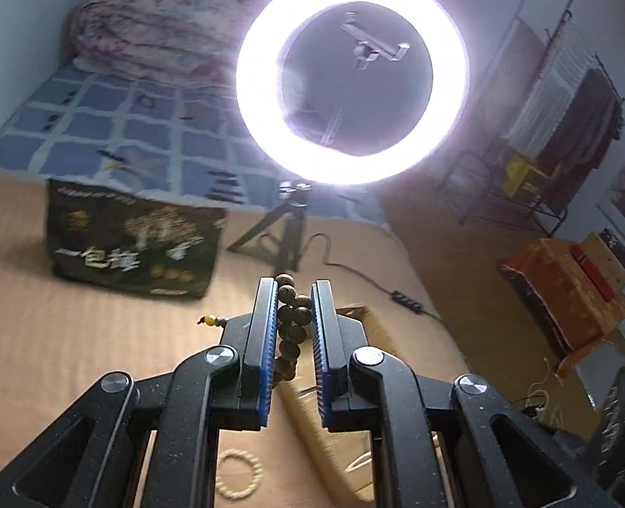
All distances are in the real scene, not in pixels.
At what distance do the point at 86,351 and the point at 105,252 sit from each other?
0.429 feet

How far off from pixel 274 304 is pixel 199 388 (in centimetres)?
4.3

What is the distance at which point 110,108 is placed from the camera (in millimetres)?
720

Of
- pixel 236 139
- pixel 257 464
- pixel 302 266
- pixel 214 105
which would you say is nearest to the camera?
pixel 257 464

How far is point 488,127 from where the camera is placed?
2125mm

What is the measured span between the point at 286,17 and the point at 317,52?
57 mm

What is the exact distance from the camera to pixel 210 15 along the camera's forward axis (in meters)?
0.806

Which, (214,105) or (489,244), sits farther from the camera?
(489,244)

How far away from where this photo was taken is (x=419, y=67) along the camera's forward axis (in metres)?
0.324

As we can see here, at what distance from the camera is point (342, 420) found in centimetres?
7.3

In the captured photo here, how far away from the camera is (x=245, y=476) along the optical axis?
1.071 feet

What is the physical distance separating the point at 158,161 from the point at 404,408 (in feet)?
2.381

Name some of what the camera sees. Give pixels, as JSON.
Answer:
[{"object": "pale bead bracelet", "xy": [239, 469]}]

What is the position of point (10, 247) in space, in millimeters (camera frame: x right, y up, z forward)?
(-436, -12, 351)

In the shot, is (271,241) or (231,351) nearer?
(231,351)

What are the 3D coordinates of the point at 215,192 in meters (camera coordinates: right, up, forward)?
(-0.200, 0.125, 0.674)

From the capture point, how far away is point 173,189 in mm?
622

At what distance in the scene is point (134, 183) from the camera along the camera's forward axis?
1.902 ft
